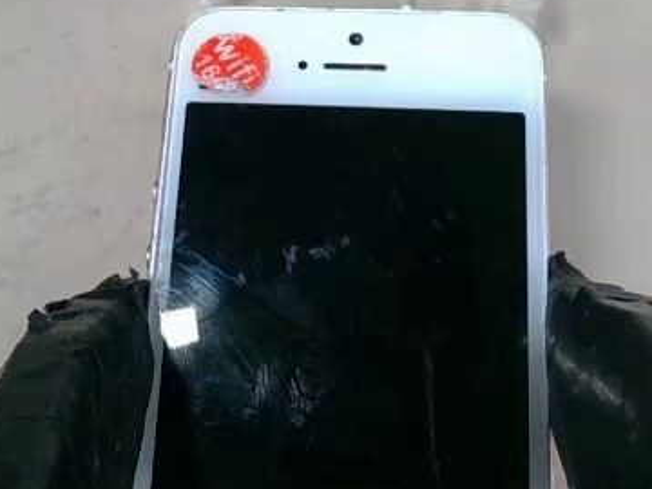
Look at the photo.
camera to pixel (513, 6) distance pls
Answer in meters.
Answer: 0.125 meters
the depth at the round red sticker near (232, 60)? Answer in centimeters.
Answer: 10.4 centimeters
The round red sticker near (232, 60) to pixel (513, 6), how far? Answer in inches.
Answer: 2.1 inches
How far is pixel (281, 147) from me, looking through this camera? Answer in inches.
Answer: 4.0 inches
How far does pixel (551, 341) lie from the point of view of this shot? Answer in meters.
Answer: 0.096 meters
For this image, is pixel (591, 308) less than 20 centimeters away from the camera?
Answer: Yes
